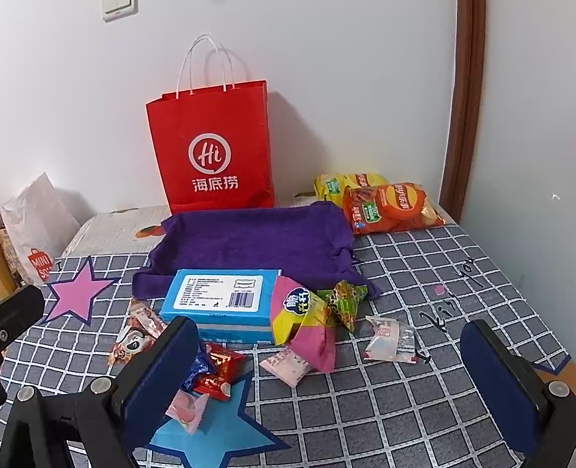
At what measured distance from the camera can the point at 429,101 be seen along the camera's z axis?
2.115ft

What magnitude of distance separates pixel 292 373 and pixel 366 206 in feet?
1.147

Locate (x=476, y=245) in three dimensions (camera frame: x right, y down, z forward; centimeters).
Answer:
(35.5, 2.4, 51.4)

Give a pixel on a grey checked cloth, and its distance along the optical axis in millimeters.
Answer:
(424,418), 267 millimeters

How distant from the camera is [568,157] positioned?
0.358 meters

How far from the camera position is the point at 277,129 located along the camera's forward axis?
668 mm

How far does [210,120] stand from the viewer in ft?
1.727

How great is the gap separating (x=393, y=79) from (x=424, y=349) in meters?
0.572

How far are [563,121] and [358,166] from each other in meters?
0.484

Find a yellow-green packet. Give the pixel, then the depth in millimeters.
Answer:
(347, 302), 379 millimeters

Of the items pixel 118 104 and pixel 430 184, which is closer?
pixel 118 104

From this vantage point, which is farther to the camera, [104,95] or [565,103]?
[104,95]

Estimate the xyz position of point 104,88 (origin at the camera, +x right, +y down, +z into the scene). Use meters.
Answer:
(-0.435, -0.328, 0.570)

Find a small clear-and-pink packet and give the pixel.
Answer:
(389, 340)

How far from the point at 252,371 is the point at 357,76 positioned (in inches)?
23.87

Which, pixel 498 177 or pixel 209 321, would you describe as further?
pixel 498 177

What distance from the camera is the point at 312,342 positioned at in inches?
13.11

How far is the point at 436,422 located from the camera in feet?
0.851

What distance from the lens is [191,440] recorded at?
0.887 ft

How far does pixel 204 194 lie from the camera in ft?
2.021
